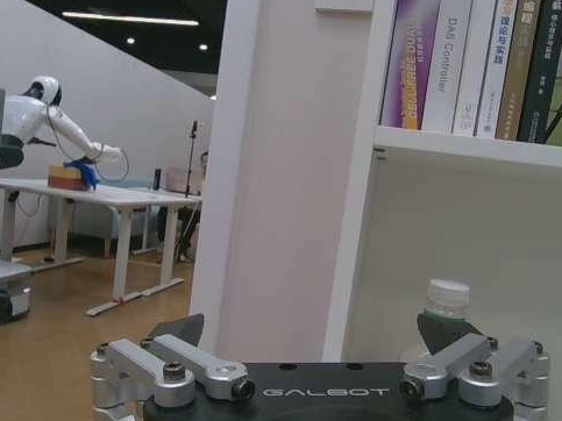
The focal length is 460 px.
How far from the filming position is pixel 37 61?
13.155 ft

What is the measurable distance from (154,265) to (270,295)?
3.715m

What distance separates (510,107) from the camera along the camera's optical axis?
448mm

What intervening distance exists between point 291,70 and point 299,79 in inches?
0.76

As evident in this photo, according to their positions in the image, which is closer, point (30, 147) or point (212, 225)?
point (212, 225)

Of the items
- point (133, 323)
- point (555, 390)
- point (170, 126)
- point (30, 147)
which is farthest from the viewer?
point (170, 126)

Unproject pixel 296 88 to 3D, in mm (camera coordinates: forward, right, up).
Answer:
(694, 23, 184)

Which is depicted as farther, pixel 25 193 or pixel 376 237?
pixel 25 193

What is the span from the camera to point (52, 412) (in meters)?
1.764

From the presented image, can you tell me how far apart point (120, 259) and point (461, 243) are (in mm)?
2713

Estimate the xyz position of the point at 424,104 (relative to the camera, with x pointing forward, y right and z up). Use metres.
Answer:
(0.473, 0.149, 0.111)

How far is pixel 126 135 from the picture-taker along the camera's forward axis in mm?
5141

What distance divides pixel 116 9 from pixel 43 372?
581.9 centimetres

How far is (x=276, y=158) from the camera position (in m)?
0.706

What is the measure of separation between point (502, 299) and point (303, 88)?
0.418 metres

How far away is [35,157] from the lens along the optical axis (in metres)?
3.955

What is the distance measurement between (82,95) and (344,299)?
4.694 meters

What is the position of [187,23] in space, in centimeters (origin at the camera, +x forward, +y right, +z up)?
(624.4, -126.7, 254.2)

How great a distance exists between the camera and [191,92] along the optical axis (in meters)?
6.317

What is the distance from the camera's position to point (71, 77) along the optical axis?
4.367 metres

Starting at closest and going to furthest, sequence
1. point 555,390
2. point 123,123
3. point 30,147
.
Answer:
1. point 555,390
2. point 30,147
3. point 123,123

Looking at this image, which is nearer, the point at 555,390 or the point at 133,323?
the point at 555,390

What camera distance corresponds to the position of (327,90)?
681 millimetres
